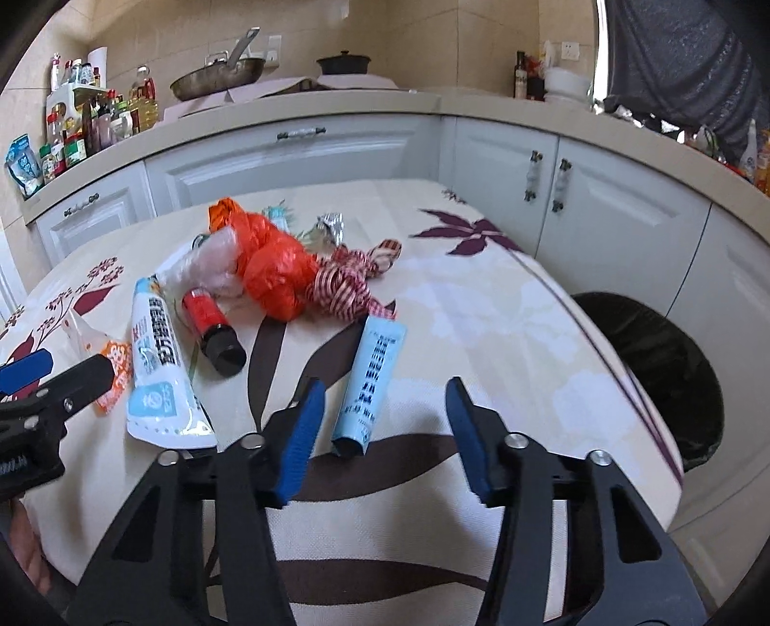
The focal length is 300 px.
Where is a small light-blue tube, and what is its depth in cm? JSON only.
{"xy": [373, 376], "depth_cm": 13.0}
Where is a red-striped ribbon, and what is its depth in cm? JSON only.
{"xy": [347, 284], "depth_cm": 16.4}
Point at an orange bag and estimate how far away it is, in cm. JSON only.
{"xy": [275, 274], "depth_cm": 15.7}
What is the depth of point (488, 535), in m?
0.082
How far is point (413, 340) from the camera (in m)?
0.165
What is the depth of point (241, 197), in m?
0.415
